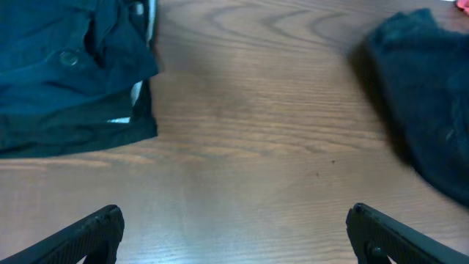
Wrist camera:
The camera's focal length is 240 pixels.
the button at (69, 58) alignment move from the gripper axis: Left: 183 mm; up: 31 mm.
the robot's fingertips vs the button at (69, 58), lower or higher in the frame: Lower.
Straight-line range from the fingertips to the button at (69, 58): 270 mm.
